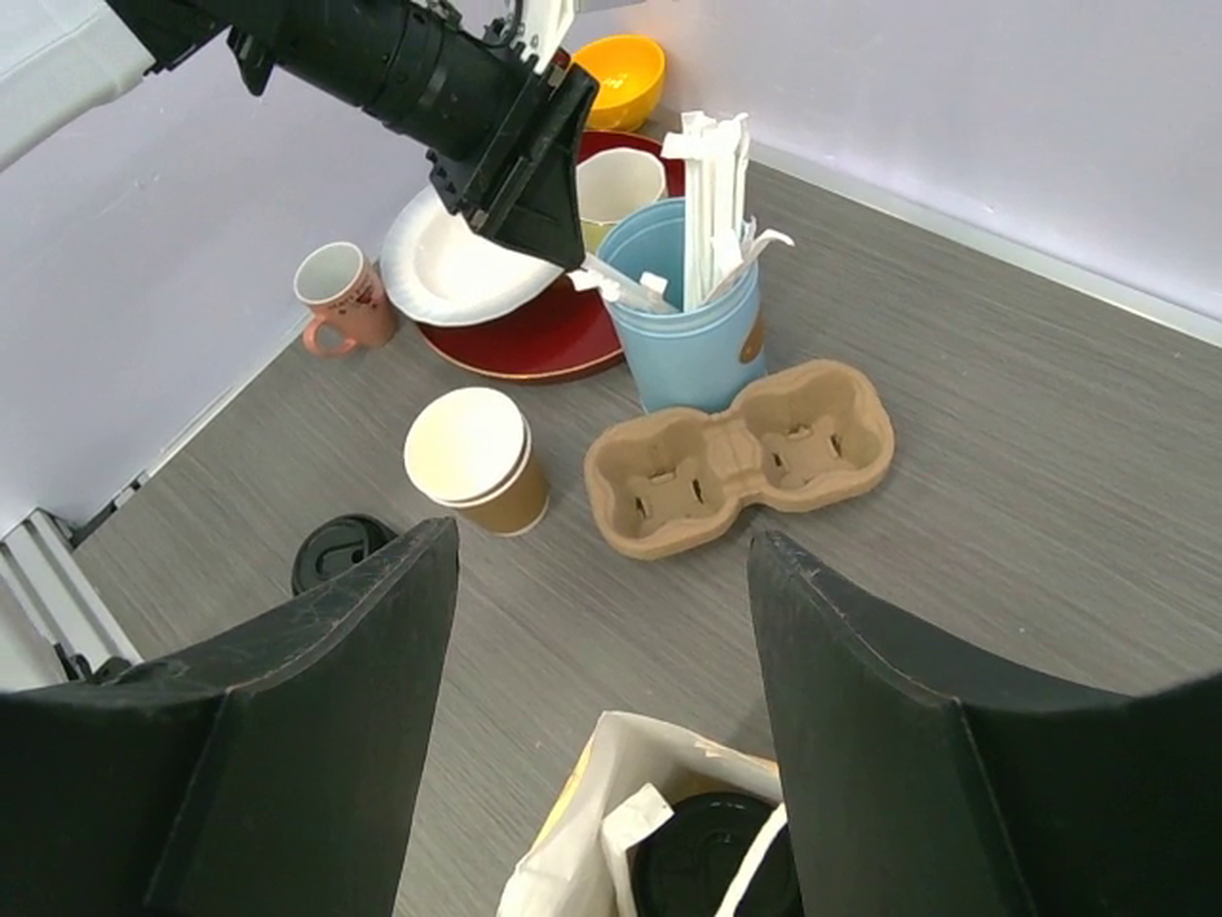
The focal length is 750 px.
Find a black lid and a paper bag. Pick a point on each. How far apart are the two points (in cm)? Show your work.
Black lid: at (337, 545), depth ≈ 58.3 cm
Paper bag: at (562, 879), depth ≈ 25.1 cm
Offset in the image plane ≈ 21.2 cm
Depth offset = 58.3 - 25.1 = 33.2 cm
Straight-line distance = sqrt(offset in the image plane^2 + depth offset^2) = sqrt(21.2^2 + 33.2^2) = 39.4 cm
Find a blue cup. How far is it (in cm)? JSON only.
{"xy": [697, 358], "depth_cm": 50.9}
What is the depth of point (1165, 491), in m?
0.501
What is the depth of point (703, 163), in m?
0.464
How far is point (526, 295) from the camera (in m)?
0.651
